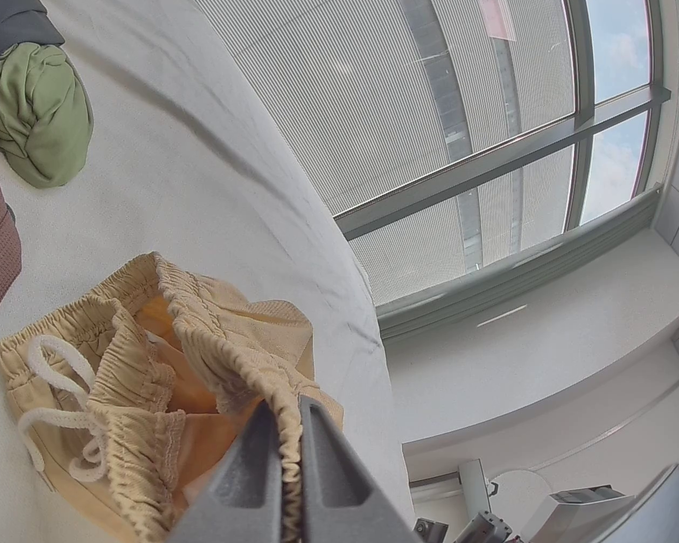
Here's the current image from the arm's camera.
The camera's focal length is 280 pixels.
how far past the point at column 281, row 1 is the point at column 410, row 87, depth-wise
I need it in centimetres. Just the number.
35.4

how about the point at column 111, row 159, is it farther than 10 cm from the camera
Write 1 for yes and 0 for no.
1

The point at column 273, row 294 closer than the point at column 268, row 164? Write 1 for yes and 0 for no.
1

Can you tell how far the point at column 446, row 382 is from the camera (centimetres)? Just the number.
195.4

Estimate the true distance between the point at column 273, row 294 and the point at column 268, row 164. I need it in centimetres. Just the number.
40.3

Find the real distance, not the image one, between the point at column 446, row 382 and the point at column 249, row 201. I need it in centimetres. Just the number.
197.9

